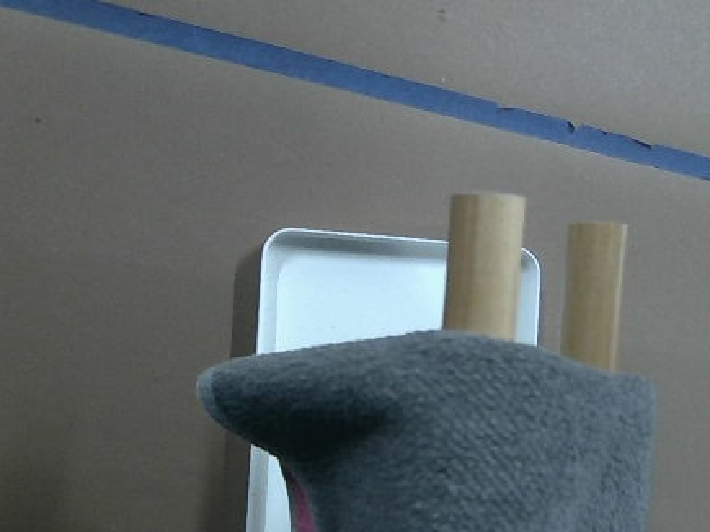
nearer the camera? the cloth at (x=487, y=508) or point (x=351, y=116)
cloth at (x=487, y=508)
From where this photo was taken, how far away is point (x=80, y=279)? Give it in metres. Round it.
0.27
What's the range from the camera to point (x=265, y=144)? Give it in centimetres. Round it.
28
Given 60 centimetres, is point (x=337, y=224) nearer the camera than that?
Yep.
